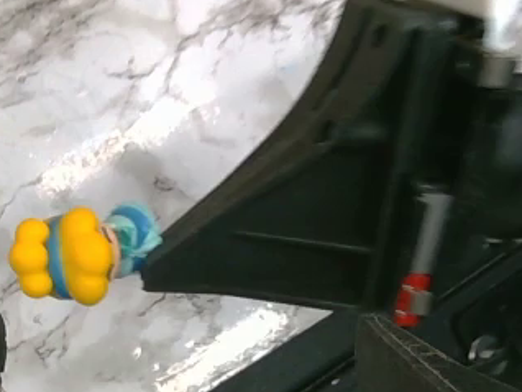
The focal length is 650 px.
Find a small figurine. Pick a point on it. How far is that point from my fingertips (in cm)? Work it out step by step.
Where the fingertips would meet: pixel (176, 333), depth ≈ 14.9 cm
Small figurine: pixel (66, 256), depth ≈ 18.6 cm
Forward = object depth - fingertip depth = 18.6 - 14.9 = 3.7 cm
Right of the fingertips ≈ -3.3 cm
Down from the fingertips ≈ -1.7 cm
Total distance = sqrt(forward^2 + right^2 + down^2) = sqrt(3.7^2 + (-3.3)^2 + (-1.7)^2) = 5.2 cm
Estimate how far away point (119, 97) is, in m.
0.39
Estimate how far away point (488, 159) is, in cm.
19.1
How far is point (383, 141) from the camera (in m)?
0.20
